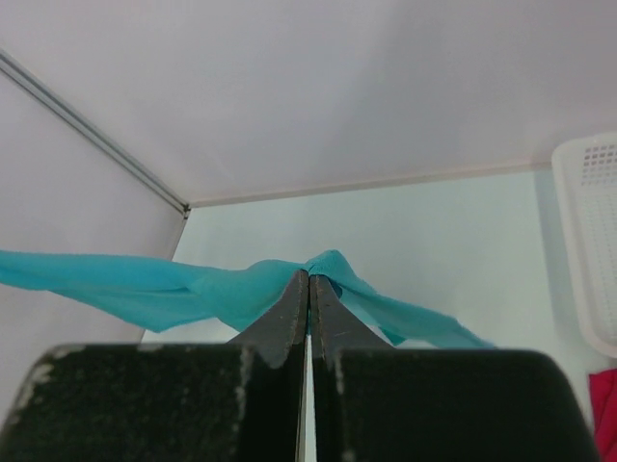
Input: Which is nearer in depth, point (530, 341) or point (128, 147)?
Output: Point (530, 341).
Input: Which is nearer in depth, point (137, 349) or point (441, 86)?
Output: Point (137, 349).
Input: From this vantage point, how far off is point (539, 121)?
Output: 25 in.
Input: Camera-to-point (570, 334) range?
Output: 22 in.
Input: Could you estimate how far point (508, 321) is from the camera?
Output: 24 in.
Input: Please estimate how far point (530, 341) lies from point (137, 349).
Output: 27 in.
